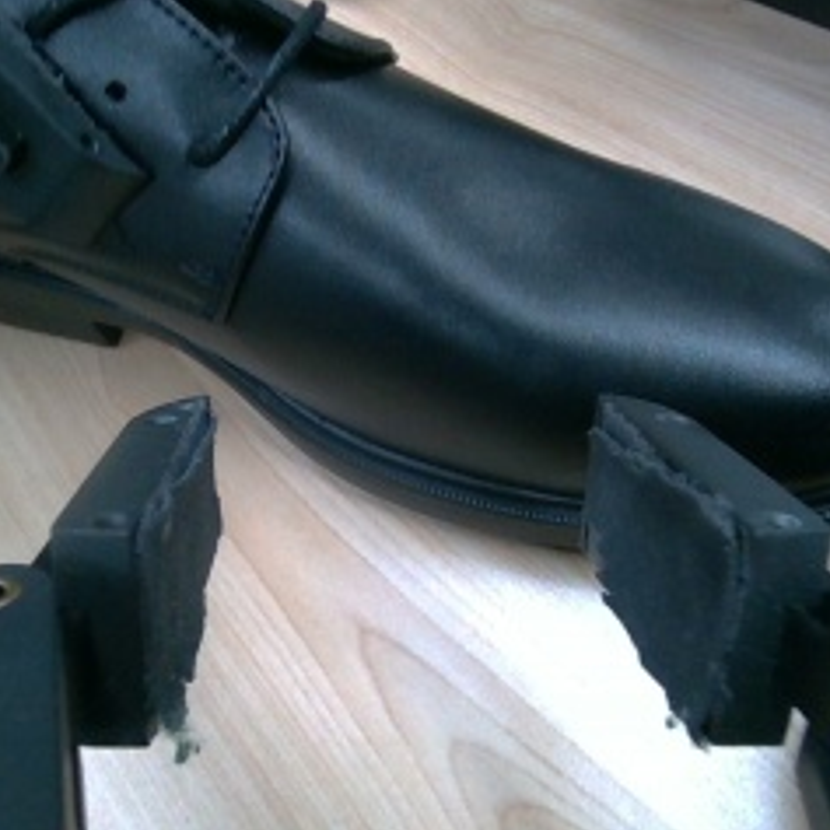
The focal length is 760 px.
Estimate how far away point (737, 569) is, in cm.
7.1
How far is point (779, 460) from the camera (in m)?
0.13
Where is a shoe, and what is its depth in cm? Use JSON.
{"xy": [166, 166], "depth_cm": 14.6}
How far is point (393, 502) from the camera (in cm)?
17.9
